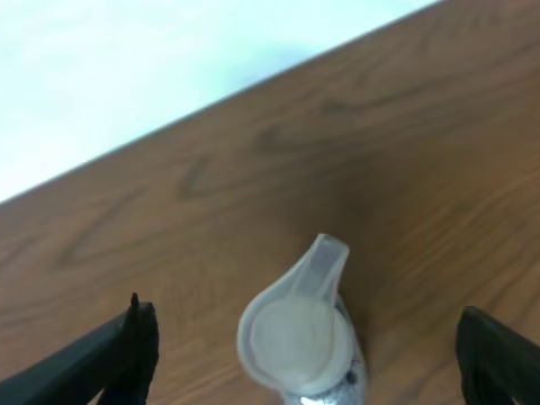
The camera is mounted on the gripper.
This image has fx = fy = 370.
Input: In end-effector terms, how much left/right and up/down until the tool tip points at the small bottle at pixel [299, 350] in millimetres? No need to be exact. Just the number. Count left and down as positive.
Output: (+3, +37)
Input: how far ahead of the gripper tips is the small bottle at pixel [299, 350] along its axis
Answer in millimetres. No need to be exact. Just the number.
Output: 30
